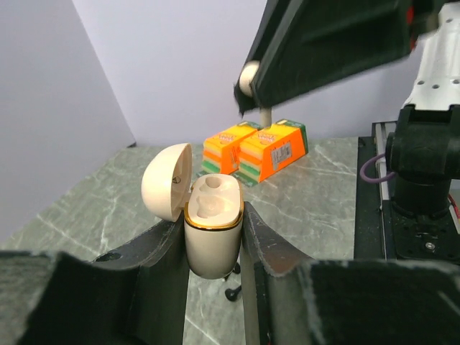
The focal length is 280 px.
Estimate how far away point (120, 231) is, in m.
0.539
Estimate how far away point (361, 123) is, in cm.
65.1
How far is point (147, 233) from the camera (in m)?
0.097
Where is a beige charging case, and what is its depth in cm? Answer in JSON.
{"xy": [213, 205], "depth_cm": 11.4}
